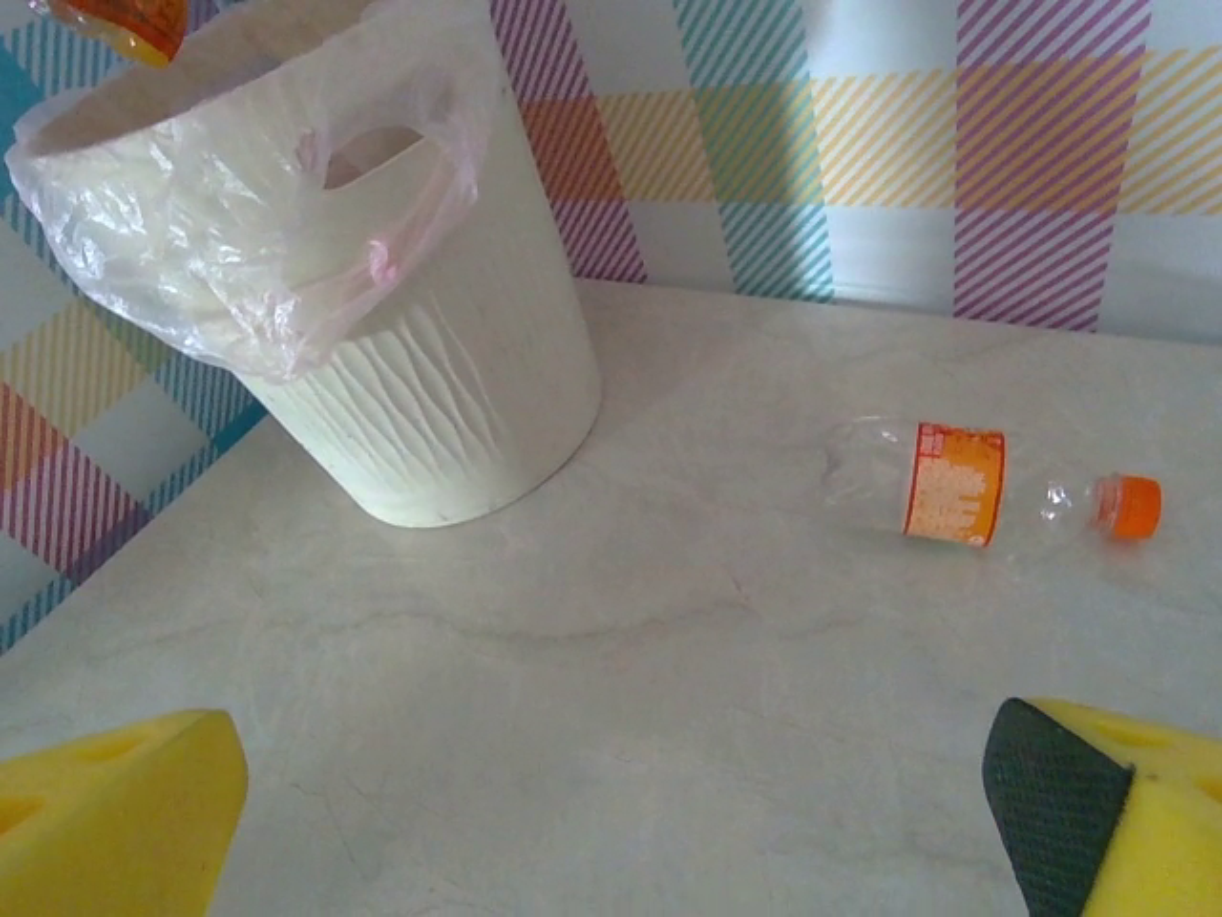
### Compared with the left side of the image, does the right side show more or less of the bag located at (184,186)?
less

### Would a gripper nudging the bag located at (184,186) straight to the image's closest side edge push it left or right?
left

